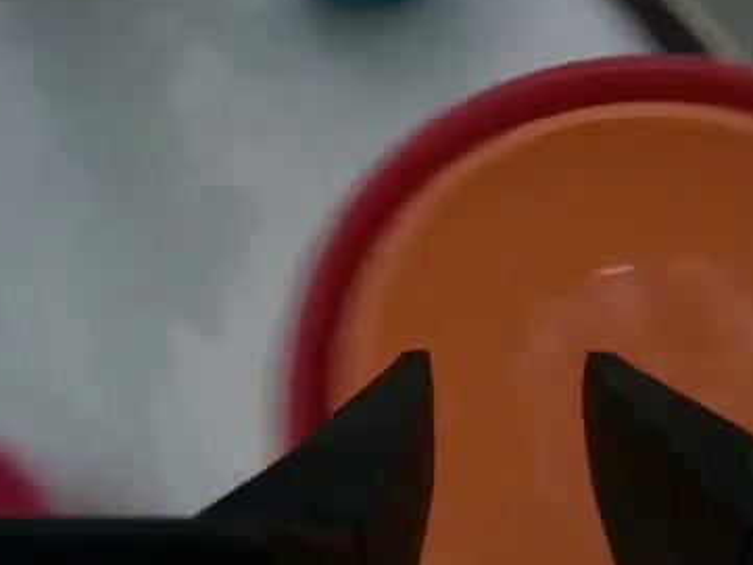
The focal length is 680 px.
Q1. What's the forward offset of the large red bowl located at <313, 336> from the fingertips along the tool axis?
A. 0.120 meters B. 0.204 meters
A1. A

Q2. left/right distance from the fingertips to the large red bowl located at <313, 336>
A. right: 0.055 meters B. left: 0.055 meters
A2. B

